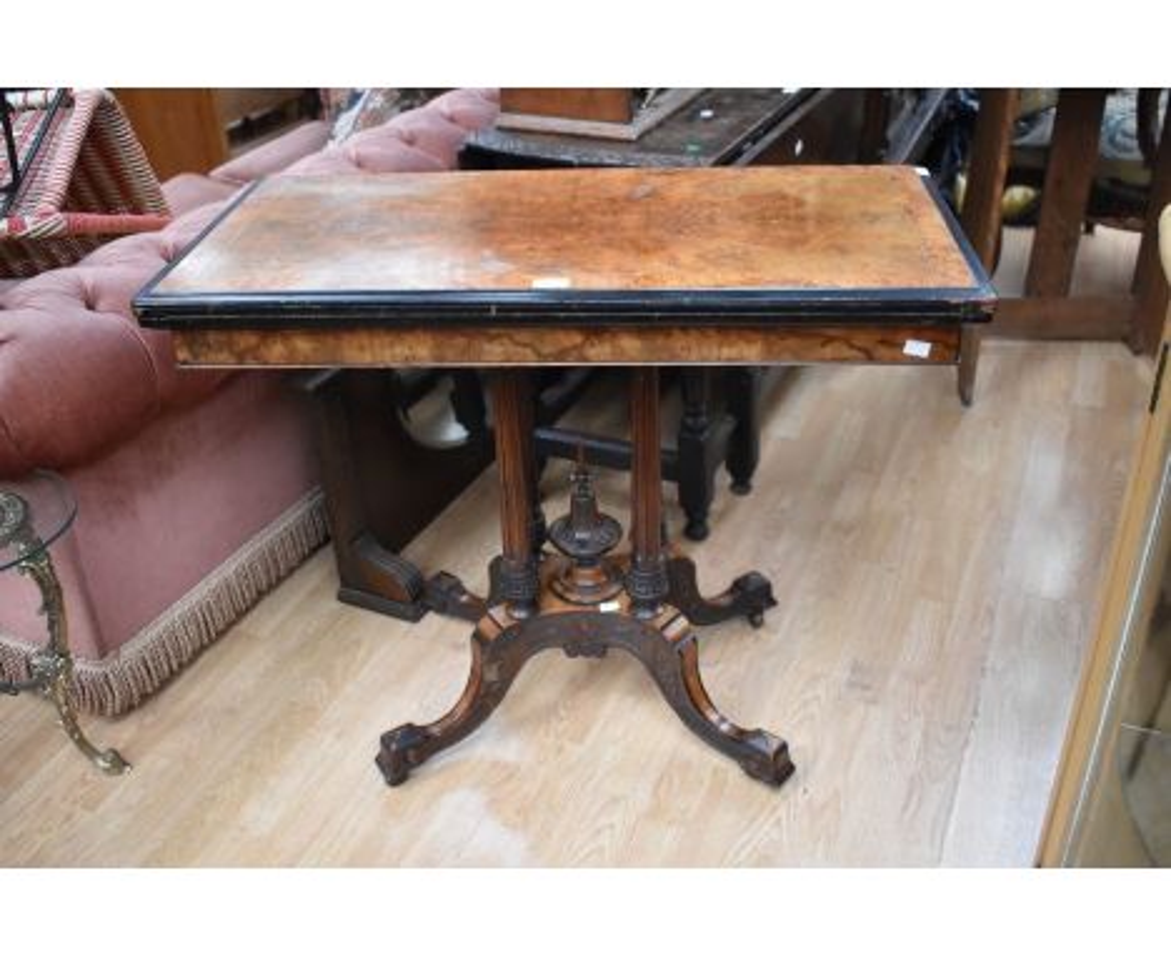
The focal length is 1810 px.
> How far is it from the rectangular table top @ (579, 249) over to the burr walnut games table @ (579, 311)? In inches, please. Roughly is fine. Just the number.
5
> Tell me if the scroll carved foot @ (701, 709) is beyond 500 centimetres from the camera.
no
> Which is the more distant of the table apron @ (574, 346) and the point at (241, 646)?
point at (241, 646)
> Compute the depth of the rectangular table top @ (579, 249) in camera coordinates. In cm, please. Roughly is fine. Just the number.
196
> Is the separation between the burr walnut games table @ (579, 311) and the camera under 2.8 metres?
yes
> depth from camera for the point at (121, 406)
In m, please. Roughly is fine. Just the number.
2.22
